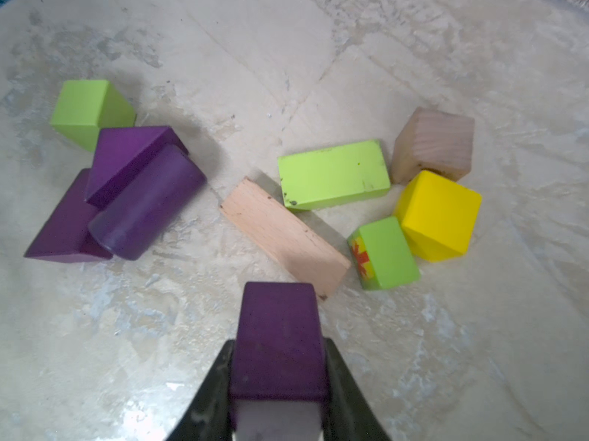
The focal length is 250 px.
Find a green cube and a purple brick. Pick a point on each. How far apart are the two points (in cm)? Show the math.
Green cube: pixel (90, 111), depth ≈ 14.5 cm
Purple brick: pixel (278, 323), depth ≈ 9.0 cm
Offset across the image ≈ 14.3 cm
Depth offset = 14.5 - 9.0 = 5.5 cm
Distance = √(offset across the image² + depth offset²) = √(14.3² + 5.5²) = 15.3 cm
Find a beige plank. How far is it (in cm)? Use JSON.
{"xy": [284, 239], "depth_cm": 13.5}
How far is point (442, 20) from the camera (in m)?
0.187
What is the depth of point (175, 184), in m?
0.135
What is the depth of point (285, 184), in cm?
14.3
